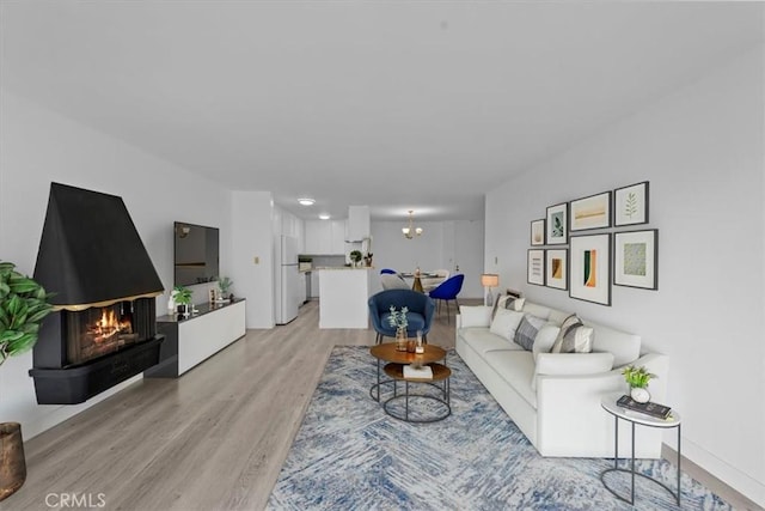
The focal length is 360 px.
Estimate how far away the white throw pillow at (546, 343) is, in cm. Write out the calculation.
Edges: (554, 324), (535, 358)
Real size ≈ 31.8 cm
Size in pixels = sqrt((554 - 535)^2 + (358 - 324)^2) = 39 px
Depth = focal length * real size / size in pixels = 360 * 31.8 / 39 = 293.5 cm
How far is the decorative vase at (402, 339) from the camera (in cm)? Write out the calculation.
Edges: (401, 327), (401, 351)
Real size ≈ 22.5 cm
Size in pixels = 351 - 327 = 24 px
Depth = focal length * real size / size in pixels = 360 * 22.5 / 24 = 337.5 cm
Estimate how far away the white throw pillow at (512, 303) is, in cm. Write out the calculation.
Edges: (498, 300), (524, 305)
Real size ≈ 30.7 cm
Size in pixels = sqrt((524 - 498)^2 + (305 - 300)^2) = 26 px
Depth = focal length * real size / size in pixels = 360 * 30.7 / 26 = 425.1 cm
